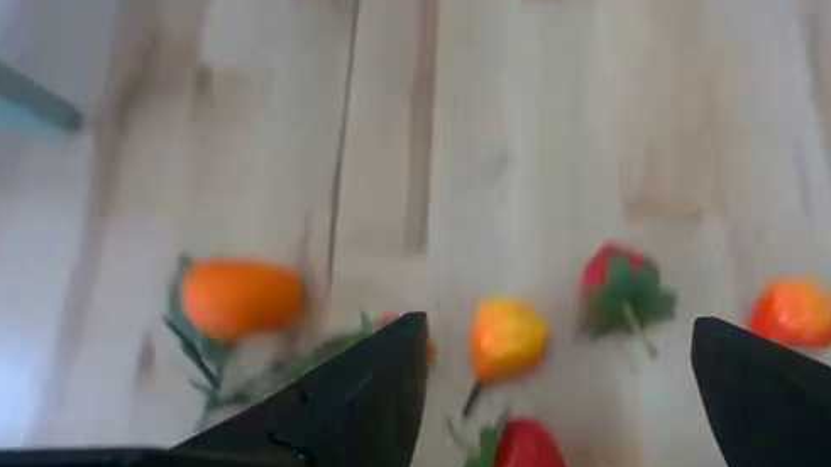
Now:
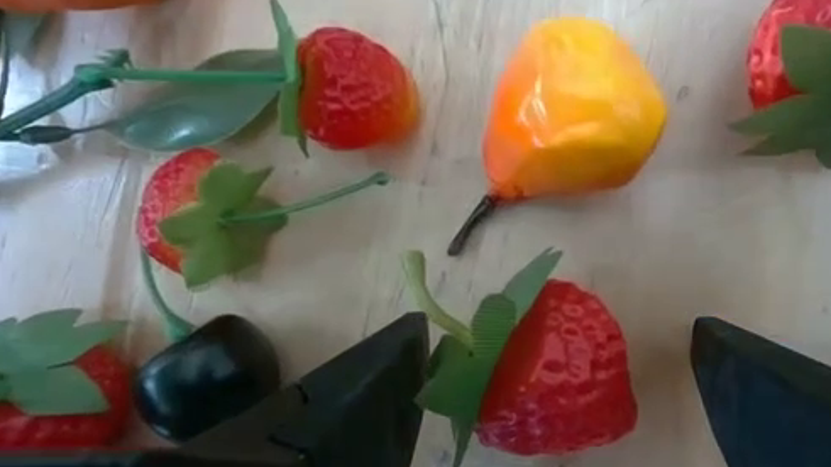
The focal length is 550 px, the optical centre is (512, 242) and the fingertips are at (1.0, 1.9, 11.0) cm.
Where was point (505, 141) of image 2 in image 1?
[479, 357]
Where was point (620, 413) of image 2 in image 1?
out of view
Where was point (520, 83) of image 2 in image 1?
[481, 331]
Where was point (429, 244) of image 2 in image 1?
[451, 414]
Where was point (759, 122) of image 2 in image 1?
[588, 324]
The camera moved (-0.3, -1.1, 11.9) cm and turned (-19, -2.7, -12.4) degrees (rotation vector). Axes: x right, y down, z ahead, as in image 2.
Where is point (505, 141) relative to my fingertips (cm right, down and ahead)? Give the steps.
Match in image 1: (479, 357)
Lens distortion: small, but there's too little parallax to triangulate reliably
Estimated depth ≈ 9.6 cm
Right of the camera = (x - centre x) × depth / focal length = (505 - 512) × 9.6 / 550 = -0.1 cm
Down from the camera = (y - centre y) × depth / focal length = (141 - 242) × 9.6 / 550 = -1.8 cm
From the fingertips = (right, down, depth) - fingertips = (-0.1, -1.8, 9.6) - (1.0, 1.9, 11.0) = (-1.1, -3.7, -1.4) cm
Is that point where the fingertips would close? no
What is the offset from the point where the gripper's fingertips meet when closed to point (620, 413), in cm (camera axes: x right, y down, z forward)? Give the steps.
Match in image 1: out of view, so can't triangulate
Estimated depth ≈ 9.3 cm
Right of the camera = (x - centre x) × depth / focal length = (620 - 512) × 9.3 / 550 = 1.8 cm
Down from the camera = (y - centre y) × depth / focal length = (413 - 242) × 9.3 / 550 = 2.9 cm
From the fingertips = (right, down, depth) - fingertips = (1.8, 2.9, 9.3) - (1.0, 1.9, 11.0) = (0.8, 1.0, -1.7) cm
Is that point where the fingertips would close? yes
